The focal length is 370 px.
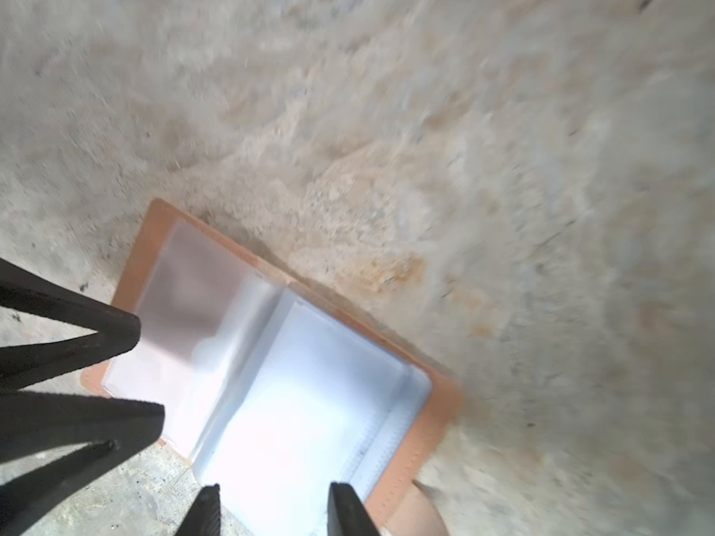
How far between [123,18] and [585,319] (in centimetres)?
27.7

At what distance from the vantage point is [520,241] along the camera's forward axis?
0.518ft

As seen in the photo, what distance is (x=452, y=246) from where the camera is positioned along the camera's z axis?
16.2 centimetres

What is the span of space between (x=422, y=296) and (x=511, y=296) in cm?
3.2

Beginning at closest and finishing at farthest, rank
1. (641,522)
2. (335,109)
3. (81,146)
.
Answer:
(641,522) → (335,109) → (81,146)

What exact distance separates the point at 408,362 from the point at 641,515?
0.085m

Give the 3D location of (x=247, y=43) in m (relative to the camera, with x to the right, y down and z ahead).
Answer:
(-0.059, -0.108, 0.189)

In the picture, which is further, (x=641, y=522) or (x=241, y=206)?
(x=241, y=206)

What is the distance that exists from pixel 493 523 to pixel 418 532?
28 mm

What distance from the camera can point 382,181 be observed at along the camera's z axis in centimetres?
16.9

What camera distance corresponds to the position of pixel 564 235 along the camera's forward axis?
15.6 centimetres

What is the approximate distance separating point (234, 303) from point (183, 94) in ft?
0.376

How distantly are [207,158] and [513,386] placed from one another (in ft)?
0.560

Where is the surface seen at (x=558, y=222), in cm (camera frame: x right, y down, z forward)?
(7.0, -1.4, 15.7)

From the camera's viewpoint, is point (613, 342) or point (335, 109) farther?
point (335, 109)

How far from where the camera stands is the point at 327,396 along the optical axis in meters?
0.155

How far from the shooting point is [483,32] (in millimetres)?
170

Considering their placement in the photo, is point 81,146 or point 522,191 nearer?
point 522,191

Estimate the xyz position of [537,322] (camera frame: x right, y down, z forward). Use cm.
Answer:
(6.3, 2.0, 15.4)

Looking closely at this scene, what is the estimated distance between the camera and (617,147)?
0.515 ft

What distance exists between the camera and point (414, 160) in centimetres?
16.8

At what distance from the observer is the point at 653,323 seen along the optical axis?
14.9cm

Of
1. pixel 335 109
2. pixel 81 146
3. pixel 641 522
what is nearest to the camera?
pixel 641 522
